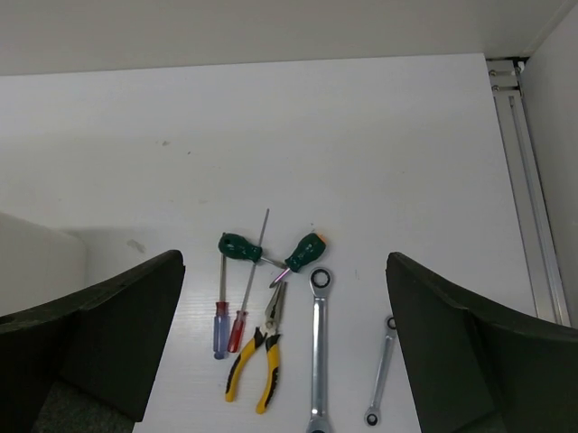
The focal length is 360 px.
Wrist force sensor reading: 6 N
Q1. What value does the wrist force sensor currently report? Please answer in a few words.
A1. 6 N

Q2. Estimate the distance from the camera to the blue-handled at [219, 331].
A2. approximately 471 millimetres

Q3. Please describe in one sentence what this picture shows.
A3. Several hand tools, including screwdrivers, pliers and wrenches, lie on a white surface between the two dark fingers of a gripper.

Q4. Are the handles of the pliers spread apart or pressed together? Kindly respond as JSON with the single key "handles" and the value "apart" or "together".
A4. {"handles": "apart"}

